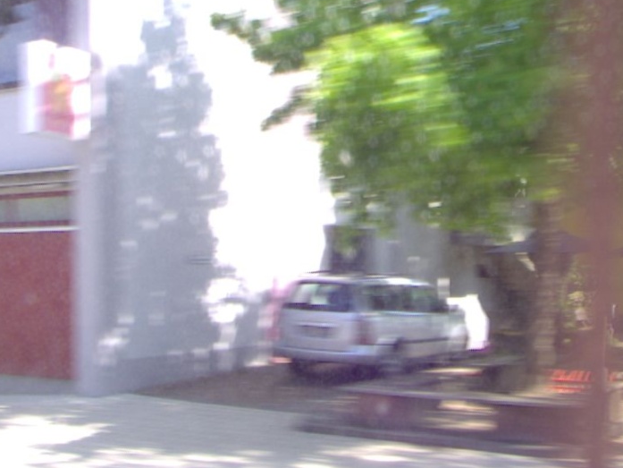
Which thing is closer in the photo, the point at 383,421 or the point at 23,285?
the point at 383,421

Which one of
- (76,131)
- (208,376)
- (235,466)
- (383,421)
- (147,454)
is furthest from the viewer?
(208,376)

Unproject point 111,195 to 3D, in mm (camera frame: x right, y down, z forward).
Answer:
(-2695, -476, 12160)

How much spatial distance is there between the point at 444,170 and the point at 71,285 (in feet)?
29.4

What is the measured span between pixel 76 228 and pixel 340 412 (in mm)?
4844

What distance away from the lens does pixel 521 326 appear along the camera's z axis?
19.8 m

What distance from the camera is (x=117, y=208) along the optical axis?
40.1 ft

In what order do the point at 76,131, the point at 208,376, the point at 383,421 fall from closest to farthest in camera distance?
1. the point at 383,421
2. the point at 76,131
3. the point at 208,376

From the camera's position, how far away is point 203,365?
13.6 m

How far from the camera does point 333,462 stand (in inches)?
285

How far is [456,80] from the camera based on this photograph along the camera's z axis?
325 cm

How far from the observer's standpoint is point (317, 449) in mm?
7721

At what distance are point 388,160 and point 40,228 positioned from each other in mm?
5860

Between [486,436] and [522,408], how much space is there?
6.09 m

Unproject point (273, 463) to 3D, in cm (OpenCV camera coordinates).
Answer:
(-31, 185, 726)

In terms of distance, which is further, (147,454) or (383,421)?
(383,421)

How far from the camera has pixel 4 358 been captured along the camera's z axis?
1239 centimetres

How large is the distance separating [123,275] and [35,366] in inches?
66.7

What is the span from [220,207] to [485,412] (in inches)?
433

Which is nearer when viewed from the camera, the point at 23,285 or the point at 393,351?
the point at 23,285

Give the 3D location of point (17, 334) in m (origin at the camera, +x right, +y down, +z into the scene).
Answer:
(-4.06, 1.34, 12.29)

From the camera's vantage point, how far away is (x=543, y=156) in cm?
890

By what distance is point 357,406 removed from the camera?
28.1 ft
